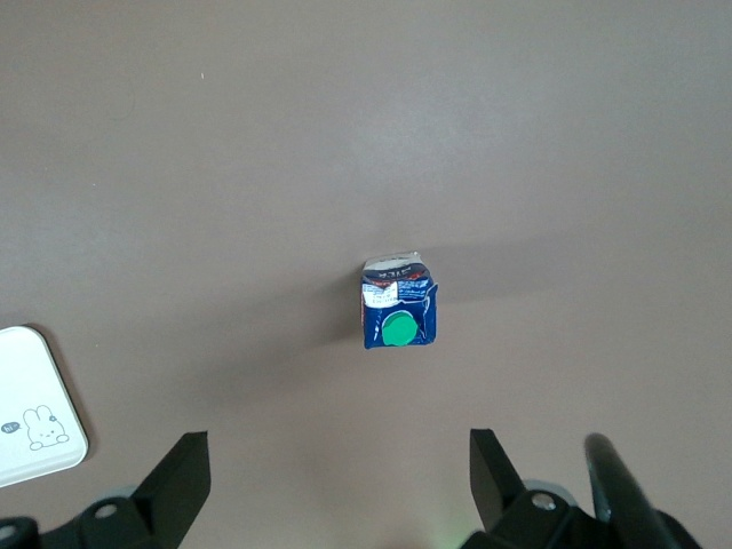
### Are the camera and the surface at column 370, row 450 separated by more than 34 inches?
No.

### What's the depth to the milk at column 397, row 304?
Estimated at 16 inches.

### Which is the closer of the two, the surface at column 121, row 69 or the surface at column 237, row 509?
The surface at column 121, row 69 is nearer.

